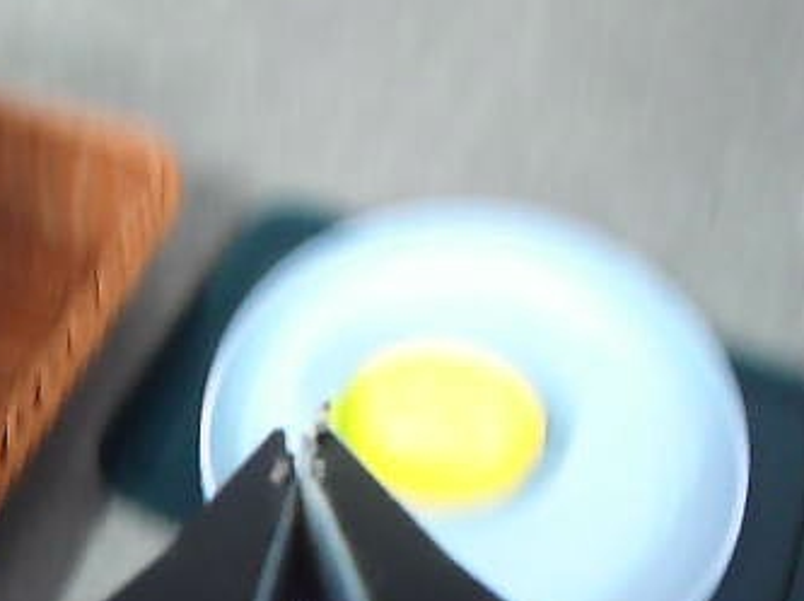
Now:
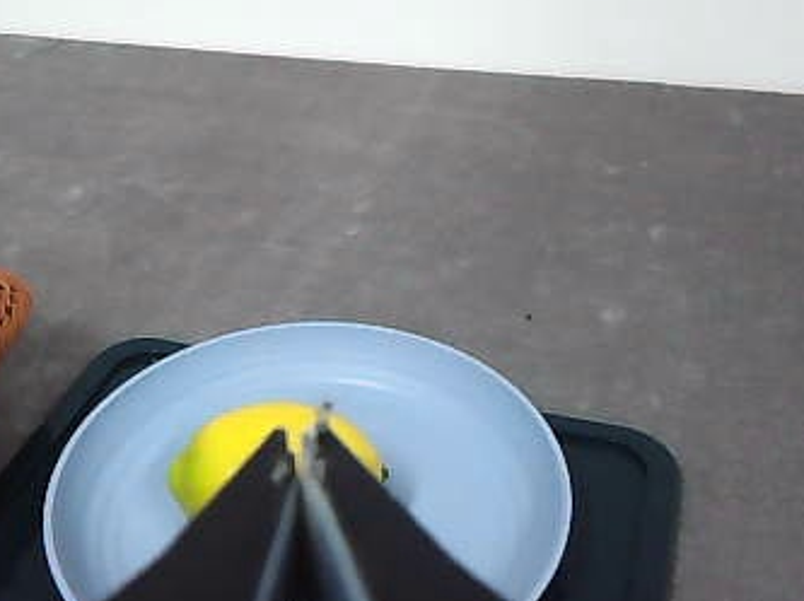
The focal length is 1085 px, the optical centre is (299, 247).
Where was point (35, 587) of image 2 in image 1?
[194, 486]
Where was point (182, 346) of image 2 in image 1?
[338, 218]
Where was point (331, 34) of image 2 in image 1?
out of view
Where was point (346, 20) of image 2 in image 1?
out of view
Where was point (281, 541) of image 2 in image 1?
on the gripper
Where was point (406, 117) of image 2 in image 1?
out of view
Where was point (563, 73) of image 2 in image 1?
out of view
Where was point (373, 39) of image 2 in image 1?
out of view
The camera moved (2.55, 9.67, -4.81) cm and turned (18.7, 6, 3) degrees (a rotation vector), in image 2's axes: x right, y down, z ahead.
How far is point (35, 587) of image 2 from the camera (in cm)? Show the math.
In image 1: (194, 486)
Lens distortion: small
Corrected for the turn = (194, 486) rotated by (-18.7, -6, -3) degrees = (78, 920)
Disparity in y = 920 − 587 = 333 px
Pixels from centre = 920 − 247 = 673 px
Depth = (focal length × move down − pixels from centre × move ahead) ÷ disparity = (1085 × 9.67 − 673 × (-4.81)) ÷ 333 = (10491.95 − (-3237.13)) ÷ 333 = 13729.08 ÷ 333 = 41.2 cm
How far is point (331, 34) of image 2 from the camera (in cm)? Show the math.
In image 1: out of view, so can't triangulate
Estimated depth ≈ 80.8 cm
